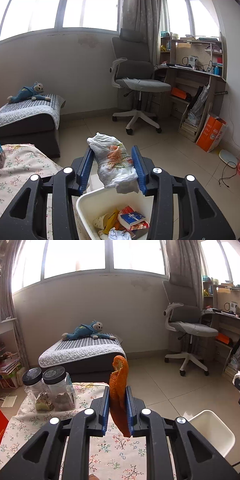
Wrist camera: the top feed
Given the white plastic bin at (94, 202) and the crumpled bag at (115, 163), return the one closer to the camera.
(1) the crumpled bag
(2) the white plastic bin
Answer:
1
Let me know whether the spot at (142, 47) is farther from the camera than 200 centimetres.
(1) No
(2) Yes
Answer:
1
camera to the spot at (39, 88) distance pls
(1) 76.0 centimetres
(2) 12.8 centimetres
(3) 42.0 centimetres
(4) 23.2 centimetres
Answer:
1
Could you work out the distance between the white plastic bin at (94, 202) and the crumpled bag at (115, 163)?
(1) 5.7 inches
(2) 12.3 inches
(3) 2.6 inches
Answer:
2
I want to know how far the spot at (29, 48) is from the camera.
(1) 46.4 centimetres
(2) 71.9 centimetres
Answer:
2
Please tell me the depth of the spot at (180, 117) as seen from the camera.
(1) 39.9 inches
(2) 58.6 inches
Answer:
2
